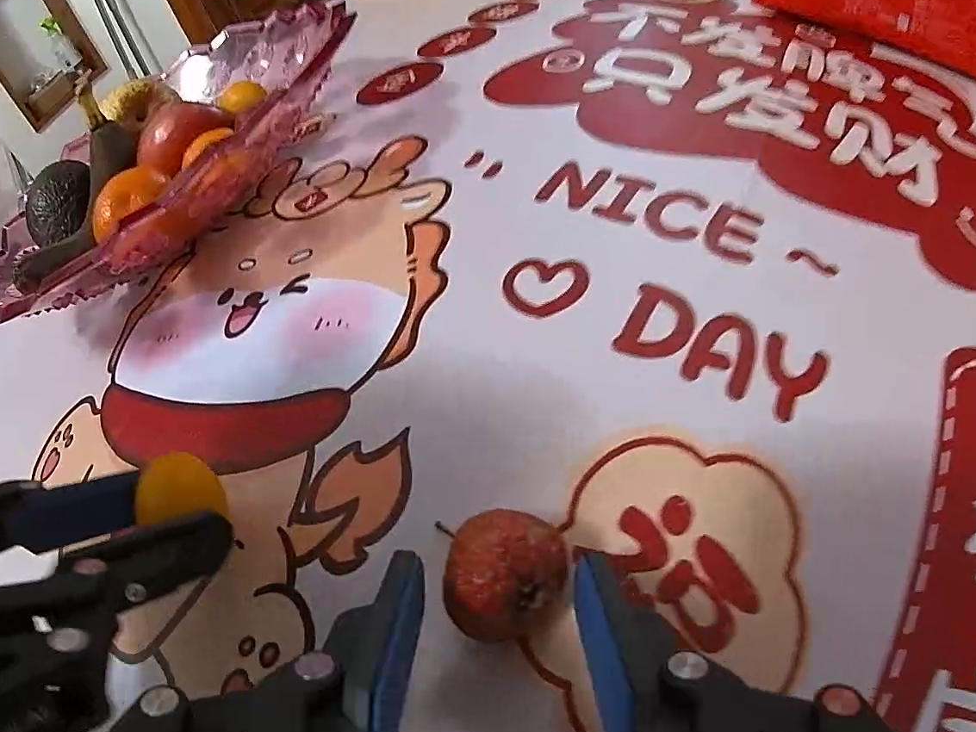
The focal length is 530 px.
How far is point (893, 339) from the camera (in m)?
0.15
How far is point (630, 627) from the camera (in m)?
0.09
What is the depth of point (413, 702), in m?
0.13
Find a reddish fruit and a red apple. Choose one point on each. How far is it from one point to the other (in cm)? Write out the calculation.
Reddish fruit: pixel (507, 560), depth ≈ 11.6 cm
Red apple: pixel (163, 144), depth ≈ 21.5 cm
Offset across the image ≈ 26.3 cm
Depth offset = 21.5 − 11.6 = 9.9 cm
Straight-line distance = √(offset across the image² + depth offset²) = √(26.3² + 9.9²) = 28.1 cm
